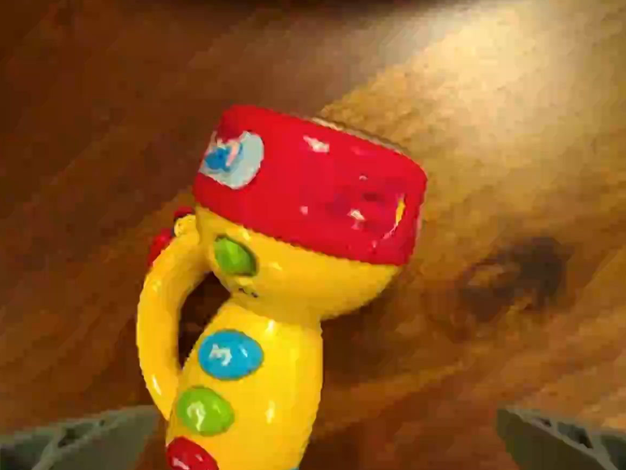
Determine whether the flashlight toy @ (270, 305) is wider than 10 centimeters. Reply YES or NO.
NO
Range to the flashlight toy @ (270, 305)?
Looks like 6.6 inches.
